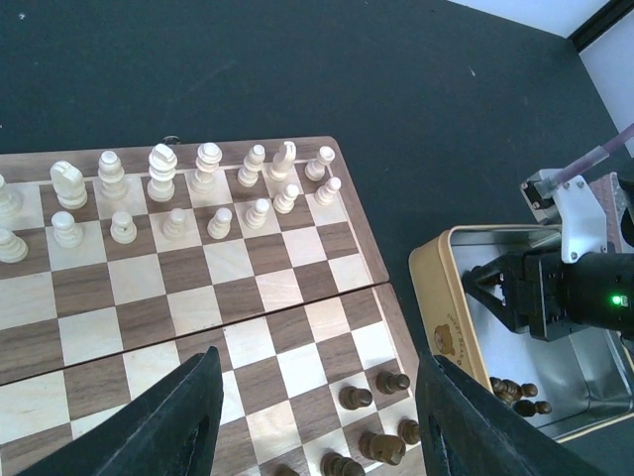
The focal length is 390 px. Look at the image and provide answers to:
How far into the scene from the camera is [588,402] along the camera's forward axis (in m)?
0.390

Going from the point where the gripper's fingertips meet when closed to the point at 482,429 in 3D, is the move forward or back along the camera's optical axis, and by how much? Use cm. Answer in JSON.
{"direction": "back", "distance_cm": 3.7}

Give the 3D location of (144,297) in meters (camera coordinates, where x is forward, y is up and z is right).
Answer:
(0.248, -0.036, -0.112)

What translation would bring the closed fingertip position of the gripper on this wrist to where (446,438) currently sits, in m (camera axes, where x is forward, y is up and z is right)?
(-0.021, -0.005, 0.024)

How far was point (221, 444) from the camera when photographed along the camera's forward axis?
0.770ft

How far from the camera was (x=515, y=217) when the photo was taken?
0.462m

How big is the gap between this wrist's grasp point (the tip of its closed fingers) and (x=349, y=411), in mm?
198

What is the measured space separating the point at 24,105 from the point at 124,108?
0.223ft

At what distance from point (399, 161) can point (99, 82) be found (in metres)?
0.292

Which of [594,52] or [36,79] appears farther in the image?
[594,52]

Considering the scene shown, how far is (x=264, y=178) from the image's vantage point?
12.48 inches

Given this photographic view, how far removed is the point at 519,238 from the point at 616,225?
0.142m

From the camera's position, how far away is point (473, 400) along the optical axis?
6.7cm

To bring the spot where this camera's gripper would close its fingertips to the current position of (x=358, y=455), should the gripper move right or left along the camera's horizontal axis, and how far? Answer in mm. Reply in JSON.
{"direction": "right", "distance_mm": 27}

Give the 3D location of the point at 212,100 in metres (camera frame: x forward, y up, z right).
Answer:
(0.355, 0.129, -0.097)

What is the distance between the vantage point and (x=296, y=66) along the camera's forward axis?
1.357 feet

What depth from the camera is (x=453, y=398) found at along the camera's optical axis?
7.0 centimetres

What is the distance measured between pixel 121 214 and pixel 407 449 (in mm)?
253

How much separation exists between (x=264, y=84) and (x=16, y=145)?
21.6cm

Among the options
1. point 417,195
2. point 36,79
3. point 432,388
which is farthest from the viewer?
point 417,195

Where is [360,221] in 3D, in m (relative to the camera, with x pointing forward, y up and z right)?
(0.337, 0.017, 0.037)

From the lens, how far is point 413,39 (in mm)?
519

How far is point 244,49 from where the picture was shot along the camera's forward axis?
0.395 m

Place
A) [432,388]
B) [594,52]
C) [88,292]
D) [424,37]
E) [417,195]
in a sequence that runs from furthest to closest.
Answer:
[594,52] → [424,37] → [417,195] → [88,292] → [432,388]

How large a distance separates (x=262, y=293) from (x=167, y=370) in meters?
0.079

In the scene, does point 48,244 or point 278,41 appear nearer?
point 48,244

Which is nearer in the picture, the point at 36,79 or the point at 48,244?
the point at 48,244
